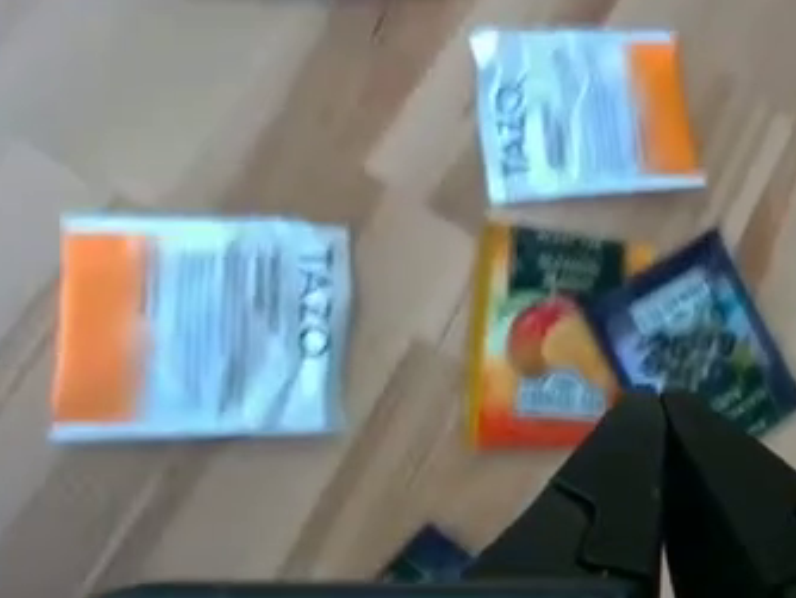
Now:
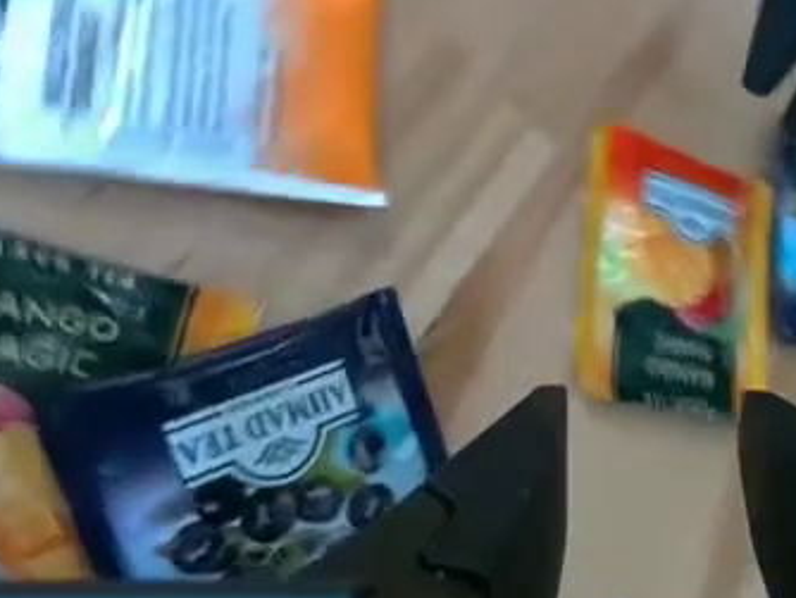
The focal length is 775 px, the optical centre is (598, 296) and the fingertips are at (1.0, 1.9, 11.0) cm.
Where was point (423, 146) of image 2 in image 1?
[718, 141]
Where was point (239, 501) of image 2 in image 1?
[668, 341]
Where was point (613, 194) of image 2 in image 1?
out of view
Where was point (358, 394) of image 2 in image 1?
[710, 286]
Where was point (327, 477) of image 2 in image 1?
[703, 329]
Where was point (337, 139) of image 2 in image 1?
[674, 149]
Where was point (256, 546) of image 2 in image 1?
[678, 363]
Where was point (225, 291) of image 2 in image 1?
[637, 242]
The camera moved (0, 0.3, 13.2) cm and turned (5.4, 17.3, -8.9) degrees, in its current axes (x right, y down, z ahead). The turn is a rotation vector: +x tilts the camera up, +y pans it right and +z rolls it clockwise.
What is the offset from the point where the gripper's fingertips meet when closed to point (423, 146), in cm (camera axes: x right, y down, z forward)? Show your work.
Match in image 1: (718, 141)
Lens distortion: small
Corrected for the turn = (718, 141) rotated by (-5.4, -17.3, 8.9) degrees = (500, 218)
Parallax in x = 500 - 423 = 77 px
Pixels from centre = 500 - 598 = -98 px
Depth = (focal length * move right - pixels from centre * move ahead) / parallax = (775 * 0 - (-98) * 13.2) / 77 = (0 - (-1293.6)) / 77 = 1293.6 / 77 = 16.8 cm
Right of the camera = (x - centre x) * depth / focal length = (423 - 598) * 16.8 / 775 = -3.8 cm
Down from the camera = (y - centre y) * depth / focal length = (146 - 296) * 16.8 / 775 = -3.3 cm
Offset = (right, down, depth) - fingertips = (-3.8, -3.3, 16.8) - (1.0, 1.9, 11.0) = (-4.8, -5.2, 5.8) cm
Between the fingers? no
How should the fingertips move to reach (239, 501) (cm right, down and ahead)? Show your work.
Match in image 1: (668, 341)
Lens distortion: small
Corrected for the turn = (668, 341) rotated by (-5.4, -17.3, 8.9) degrees = (418, 409)
Parallax in x = 418 - 239 = 179 px
Pixels from centre = 418 - 598 = -180 px
Depth = (focal length * move right - pixels from centre * move ahead) / parallax = (775 * 0 - (-180) * 13.2) / 179 = (0 - (-2376)) / 179 = 2376 / 179 = 13.3 cm
Right of the camera = (x - centre x) * depth / focal length = (239 - 598) * 13.3 / 775 = -6.2 cm
Down from the camera = (y - centre y) * depth / focal length = (501 - 296) * 13.3 / 775 = 3.5 cm
Offset = (right, down, depth) - fingertips = (-6.2, 3.5, 13.3) - (1.0, 1.9, 11.0) = (-7.2, 1.6, 2.3) cm
Between the fingers? no
